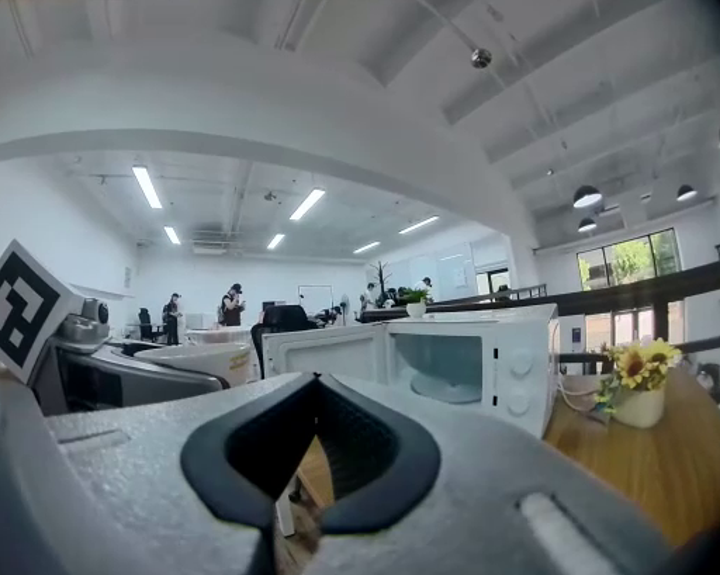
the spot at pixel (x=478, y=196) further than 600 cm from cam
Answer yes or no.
No.

